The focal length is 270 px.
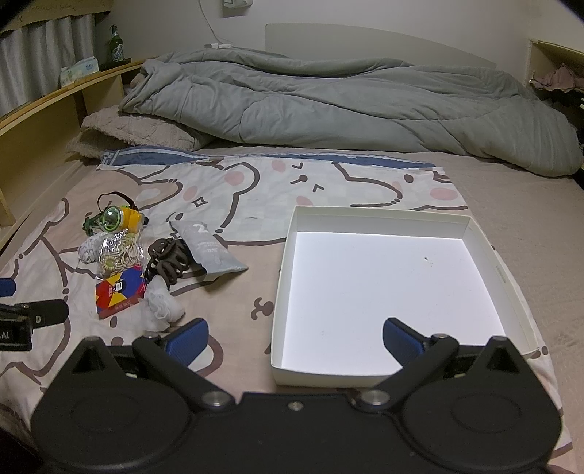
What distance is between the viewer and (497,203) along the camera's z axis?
0.548 meters

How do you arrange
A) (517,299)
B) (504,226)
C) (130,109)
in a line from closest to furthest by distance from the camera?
(517,299)
(504,226)
(130,109)

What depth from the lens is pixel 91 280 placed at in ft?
1.173

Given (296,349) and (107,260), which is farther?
(107,260)

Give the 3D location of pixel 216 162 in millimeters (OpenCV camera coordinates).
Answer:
(-196, -218, 609)

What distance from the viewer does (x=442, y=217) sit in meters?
0.414

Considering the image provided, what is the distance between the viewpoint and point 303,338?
0.306 metres

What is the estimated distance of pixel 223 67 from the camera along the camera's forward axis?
2.528 feet

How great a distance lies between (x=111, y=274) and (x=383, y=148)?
0.745 meters

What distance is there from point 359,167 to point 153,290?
495 mm

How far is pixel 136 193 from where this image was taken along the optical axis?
56.0 cm

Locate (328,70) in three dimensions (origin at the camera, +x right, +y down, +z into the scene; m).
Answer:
(0.115, -0.702, 0.871)

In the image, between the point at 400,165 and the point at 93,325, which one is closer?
the point at 93,325

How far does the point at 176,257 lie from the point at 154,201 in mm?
249

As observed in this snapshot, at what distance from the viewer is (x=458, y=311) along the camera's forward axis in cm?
32.1

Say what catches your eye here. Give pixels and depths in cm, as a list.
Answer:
- bed [511, 204]: 54.6 cm
- rumpled grey duvet [329, 106]: 72.4 cm

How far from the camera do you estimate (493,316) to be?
308 millimetres

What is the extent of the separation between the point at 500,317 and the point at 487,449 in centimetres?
37.1
